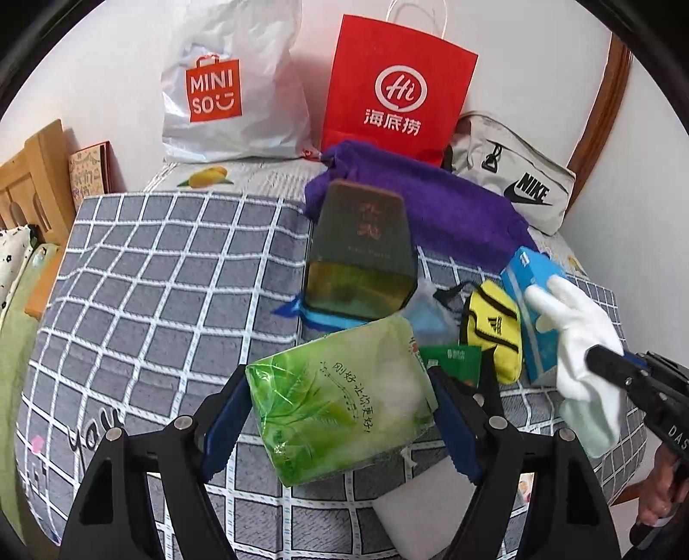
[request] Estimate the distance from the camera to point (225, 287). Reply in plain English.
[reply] Relative to the camera, point (225, 287) sits at a depth of 21.3 centimeters.
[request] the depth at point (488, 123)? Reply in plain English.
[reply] Along the camera's viewing axis, point (488, 123) is 36.8 centimeters out.
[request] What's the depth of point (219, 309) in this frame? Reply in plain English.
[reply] The depth at point (219, 309) is 20.1 centimeters.
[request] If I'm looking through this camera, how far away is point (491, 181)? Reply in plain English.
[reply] Measured from the camera, point (491, 181) is 40.9 centimeters away.
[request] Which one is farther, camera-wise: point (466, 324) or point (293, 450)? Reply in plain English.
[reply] In terms of distance to the camera, between point (466, 324) and point (293, 450) the larger belongs to point (466, 324).
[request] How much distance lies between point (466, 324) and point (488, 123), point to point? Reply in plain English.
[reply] Point (466, 324) and point (488, 123) sit about 43.3 centimeters from each other.
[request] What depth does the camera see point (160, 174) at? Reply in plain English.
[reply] From the viewpoint of this photo, point (160, 174) is 32.1 centimeters away.
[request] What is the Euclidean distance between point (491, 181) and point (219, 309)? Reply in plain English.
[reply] Measured point to point, point (491, 181) and point (219, 309) are 50.0 centimeters apart.
